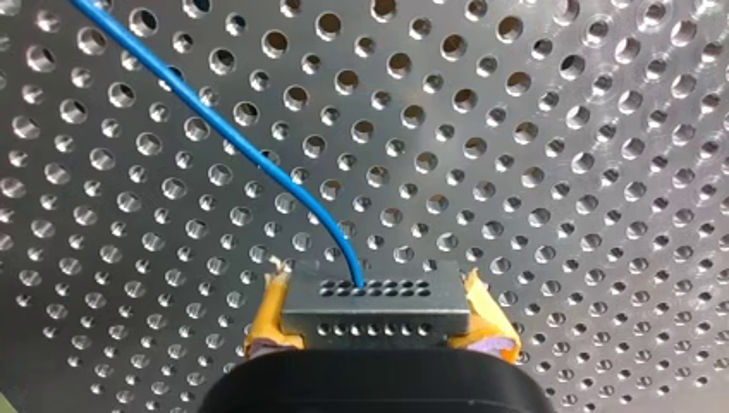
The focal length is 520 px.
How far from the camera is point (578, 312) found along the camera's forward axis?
25.2 cm

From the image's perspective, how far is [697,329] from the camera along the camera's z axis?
0.261 metres

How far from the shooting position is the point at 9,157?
0.659ft

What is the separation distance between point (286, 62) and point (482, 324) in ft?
0.395

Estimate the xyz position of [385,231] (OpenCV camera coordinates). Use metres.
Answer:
(0.008, 0.005, 0.224)

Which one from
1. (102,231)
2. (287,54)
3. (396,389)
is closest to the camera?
(396,389)

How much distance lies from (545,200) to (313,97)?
0.347 ft

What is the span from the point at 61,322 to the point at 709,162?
29.4cm

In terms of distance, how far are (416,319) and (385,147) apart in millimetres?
105

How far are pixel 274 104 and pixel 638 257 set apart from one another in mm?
174

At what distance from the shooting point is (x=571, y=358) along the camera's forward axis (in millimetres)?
268

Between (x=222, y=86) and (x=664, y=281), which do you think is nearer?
(x=222, y=86)

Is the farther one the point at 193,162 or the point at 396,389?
the point at 193,162

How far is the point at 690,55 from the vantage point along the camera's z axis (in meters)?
0.191

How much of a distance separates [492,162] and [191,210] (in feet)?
0.411

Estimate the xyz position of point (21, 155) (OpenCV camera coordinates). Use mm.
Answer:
(-136, -26, 204)

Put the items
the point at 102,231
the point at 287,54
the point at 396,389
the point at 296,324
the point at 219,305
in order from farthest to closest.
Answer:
the point at 219,305, the point at 102,231, the point at 287,54, the point at 296,324, the point at 396,389

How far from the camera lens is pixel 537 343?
0.262 m

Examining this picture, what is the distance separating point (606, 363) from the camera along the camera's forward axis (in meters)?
0.275

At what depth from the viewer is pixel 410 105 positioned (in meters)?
0.196

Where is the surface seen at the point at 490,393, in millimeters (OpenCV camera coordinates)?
(18, 26, 77)

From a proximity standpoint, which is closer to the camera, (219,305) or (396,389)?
(396,389)

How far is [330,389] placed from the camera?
3.03 inches
